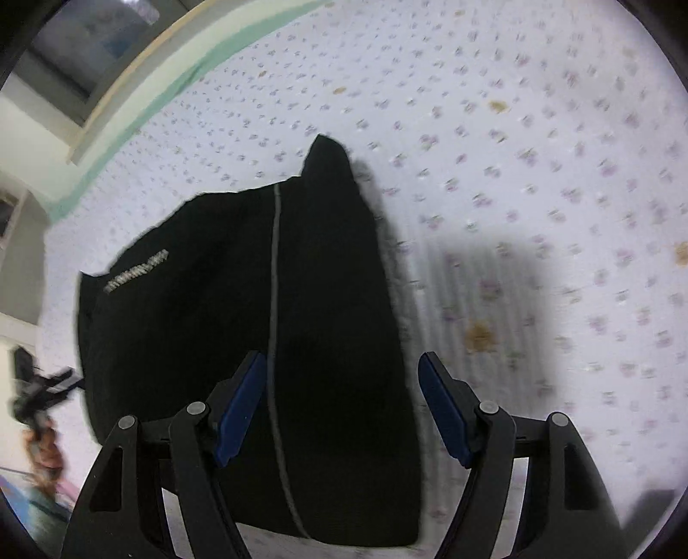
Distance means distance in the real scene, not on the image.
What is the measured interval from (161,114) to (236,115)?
1.160ft

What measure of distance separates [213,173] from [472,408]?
14.26 inches

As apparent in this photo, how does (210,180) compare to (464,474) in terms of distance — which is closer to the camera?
(464,474)

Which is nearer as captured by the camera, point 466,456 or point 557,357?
point 466,456

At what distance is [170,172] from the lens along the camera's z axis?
1.124 feet

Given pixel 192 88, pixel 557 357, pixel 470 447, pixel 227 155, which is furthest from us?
pixel 192 88

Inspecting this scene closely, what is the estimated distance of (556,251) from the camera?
12.4 centimetres

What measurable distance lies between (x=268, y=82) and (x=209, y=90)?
0.189 metres

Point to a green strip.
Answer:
[137,120]

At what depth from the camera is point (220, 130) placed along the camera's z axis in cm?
31.6

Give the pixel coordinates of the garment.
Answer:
[241,323]

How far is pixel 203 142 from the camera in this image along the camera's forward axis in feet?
1.070

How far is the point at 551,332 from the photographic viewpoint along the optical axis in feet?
0.391

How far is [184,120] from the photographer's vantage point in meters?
0.378

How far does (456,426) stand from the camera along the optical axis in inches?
2.78

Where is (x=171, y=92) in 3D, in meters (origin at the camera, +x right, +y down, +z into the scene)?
(-0.443, -0.505, 0.433)

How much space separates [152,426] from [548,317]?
197 mm

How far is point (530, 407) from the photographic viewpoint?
116 mm

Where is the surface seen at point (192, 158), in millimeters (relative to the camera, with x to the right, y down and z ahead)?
(-232, -199, 325)
